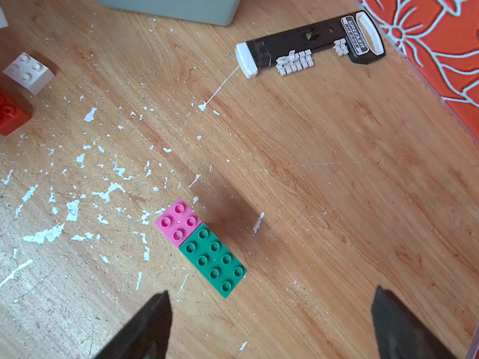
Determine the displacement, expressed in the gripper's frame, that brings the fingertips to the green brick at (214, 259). Go 58 mm left, 115 mm down and 127 mm forward.
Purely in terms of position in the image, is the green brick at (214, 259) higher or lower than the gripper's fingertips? In the image, the green brick at (214, 259) appears higher than the gripper's fingertips.
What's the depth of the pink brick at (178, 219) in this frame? Looks like 260 mm.
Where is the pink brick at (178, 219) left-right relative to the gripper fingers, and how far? It's 92 mm left.
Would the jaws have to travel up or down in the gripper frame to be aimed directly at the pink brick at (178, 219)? In the gripper's frame, the vertical direction toward the pink brick at (178, 219) is down.
